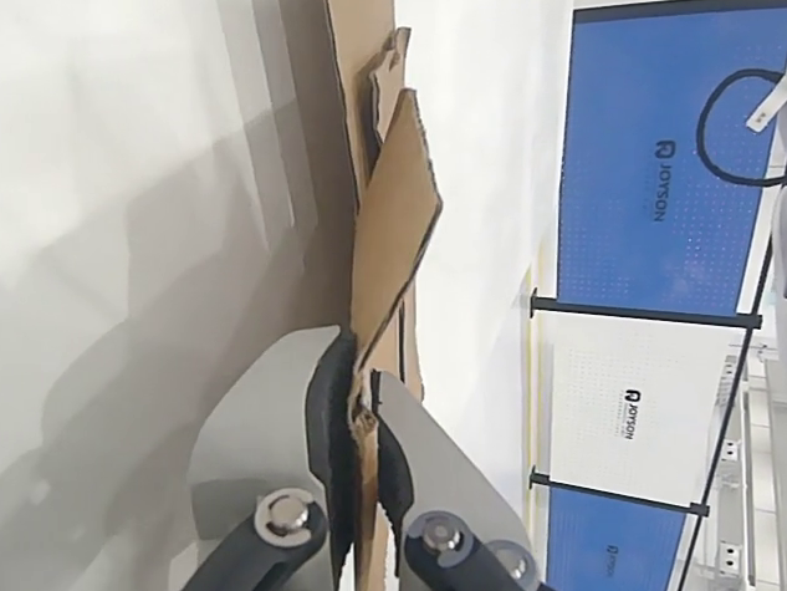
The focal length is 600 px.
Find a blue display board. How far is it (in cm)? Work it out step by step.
Pixel: (650, 233)
Edge pixels: (661, 309), (685, 11)
Size in pixels = sqrt((685 - 661)^2 + (309 - 11)^2) = 299 px
True size: about 135.3 cm
Distance from the camera = focal length * true size / size in pixels = 600 * 135.3 / 299 = 271.5 cm
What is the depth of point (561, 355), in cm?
343.9
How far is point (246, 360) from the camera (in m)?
0.15
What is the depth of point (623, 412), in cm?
340.6
